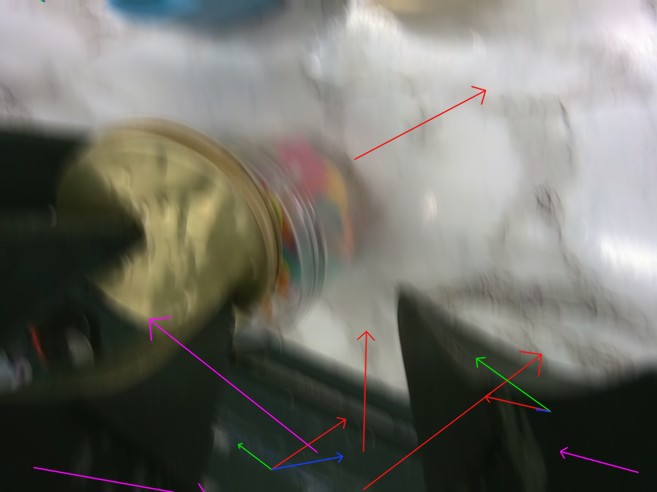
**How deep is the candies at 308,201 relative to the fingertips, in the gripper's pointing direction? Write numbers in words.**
thirty millimetres

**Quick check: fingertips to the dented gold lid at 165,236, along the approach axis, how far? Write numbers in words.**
twelve millimetres

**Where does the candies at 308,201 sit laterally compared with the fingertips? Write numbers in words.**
left by two millimetres

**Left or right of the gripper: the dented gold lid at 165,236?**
left

